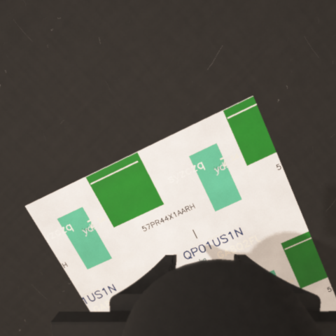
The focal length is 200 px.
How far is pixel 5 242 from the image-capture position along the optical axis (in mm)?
194

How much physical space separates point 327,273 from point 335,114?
0.457 feet

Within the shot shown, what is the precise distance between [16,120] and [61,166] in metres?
0.049

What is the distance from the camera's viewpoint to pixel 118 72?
0.163 meters

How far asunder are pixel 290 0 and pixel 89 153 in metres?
0.193

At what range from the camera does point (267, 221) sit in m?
0.169

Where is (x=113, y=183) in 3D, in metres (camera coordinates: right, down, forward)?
(-0.044, 0.013, 0.176)

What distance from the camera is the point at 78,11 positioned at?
15.9 cm

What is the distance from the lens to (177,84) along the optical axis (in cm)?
16.0

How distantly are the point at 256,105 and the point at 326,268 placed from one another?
0.517 feet

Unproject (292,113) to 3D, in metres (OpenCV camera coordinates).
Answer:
(0.100, -0.044, 0.154)

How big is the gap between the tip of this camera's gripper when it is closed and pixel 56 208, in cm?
13.2

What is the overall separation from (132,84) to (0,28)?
0.344 ft

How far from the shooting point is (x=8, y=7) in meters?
0.164

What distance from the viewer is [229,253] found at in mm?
176

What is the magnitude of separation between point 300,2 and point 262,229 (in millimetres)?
179

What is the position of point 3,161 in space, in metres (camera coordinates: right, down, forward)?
(-0.134, -0.005, 0.183)

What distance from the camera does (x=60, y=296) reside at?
19.7cm

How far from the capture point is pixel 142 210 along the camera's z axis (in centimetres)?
17.8
